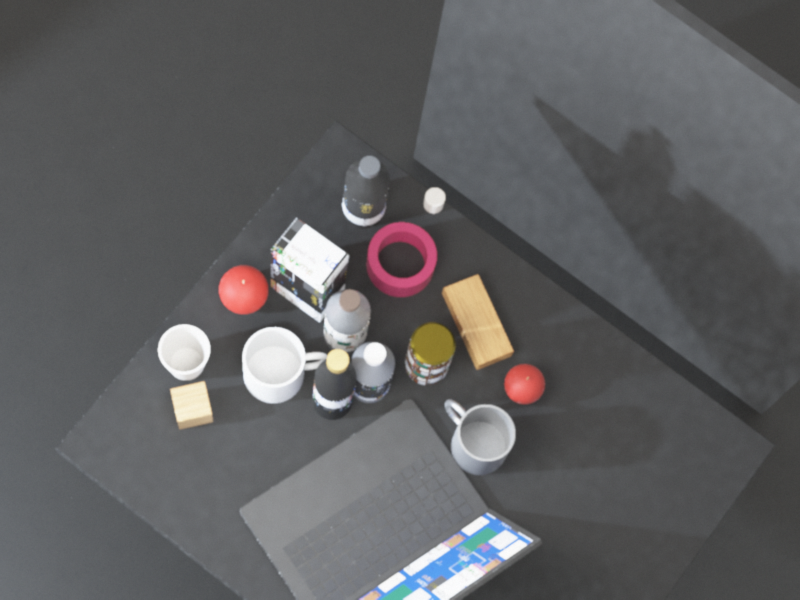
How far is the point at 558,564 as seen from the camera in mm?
2692

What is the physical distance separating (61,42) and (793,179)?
65.23 inches

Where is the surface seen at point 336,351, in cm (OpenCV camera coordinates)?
(-8.8, 7.1, 252.6)

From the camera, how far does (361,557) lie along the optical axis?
8.737 ft

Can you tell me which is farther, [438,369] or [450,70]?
[450,70]

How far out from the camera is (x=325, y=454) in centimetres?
270.5

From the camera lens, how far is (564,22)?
9.298 feet

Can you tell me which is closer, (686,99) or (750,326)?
(686,99)

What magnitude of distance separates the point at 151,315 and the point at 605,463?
1.178 m

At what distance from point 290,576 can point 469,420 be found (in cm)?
35.1

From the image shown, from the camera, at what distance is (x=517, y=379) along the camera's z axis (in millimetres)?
2717

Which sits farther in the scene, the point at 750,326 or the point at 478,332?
the point at 750,326

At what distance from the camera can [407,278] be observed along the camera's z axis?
9.045 feet

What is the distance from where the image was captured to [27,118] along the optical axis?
12.097 ft

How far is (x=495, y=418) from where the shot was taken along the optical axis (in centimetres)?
270.1

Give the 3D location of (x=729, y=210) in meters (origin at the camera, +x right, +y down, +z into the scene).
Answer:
(0.539, -0.146, 2.983)

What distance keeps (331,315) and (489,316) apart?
0.872 ft
